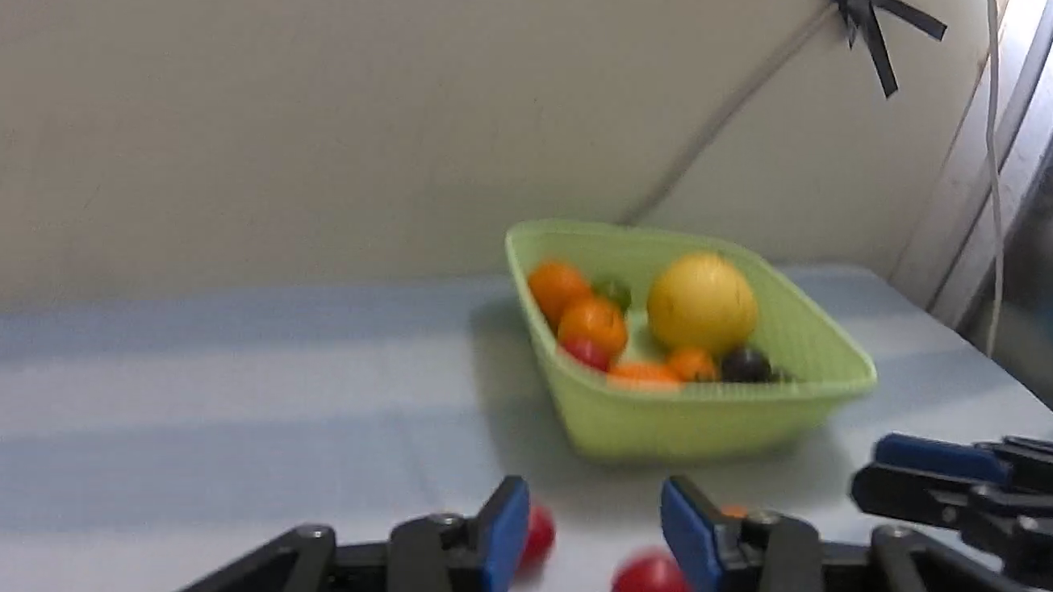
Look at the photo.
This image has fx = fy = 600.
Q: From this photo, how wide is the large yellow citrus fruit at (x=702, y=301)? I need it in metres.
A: 0.063 metres.
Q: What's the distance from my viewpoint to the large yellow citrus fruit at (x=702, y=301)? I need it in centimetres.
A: 33.9 centimetres.
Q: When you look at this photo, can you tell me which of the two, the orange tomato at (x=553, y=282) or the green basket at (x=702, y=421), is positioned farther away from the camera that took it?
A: The orange tomato.
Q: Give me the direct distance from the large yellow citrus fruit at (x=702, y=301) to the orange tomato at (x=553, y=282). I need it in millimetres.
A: 85 millimetres.
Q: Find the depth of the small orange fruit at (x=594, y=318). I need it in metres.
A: 0.321 metres.
